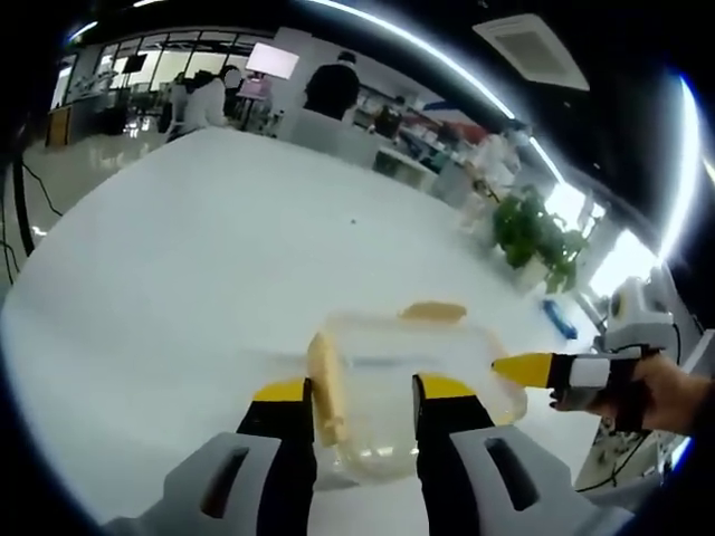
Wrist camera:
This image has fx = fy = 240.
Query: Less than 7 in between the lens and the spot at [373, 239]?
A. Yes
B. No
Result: B. No
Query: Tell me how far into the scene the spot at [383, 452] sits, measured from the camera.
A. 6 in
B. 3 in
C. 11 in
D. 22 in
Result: A. 6 in
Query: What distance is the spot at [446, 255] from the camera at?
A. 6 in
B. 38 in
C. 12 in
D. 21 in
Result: D. 21 in
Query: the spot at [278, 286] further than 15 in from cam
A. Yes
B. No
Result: B. No
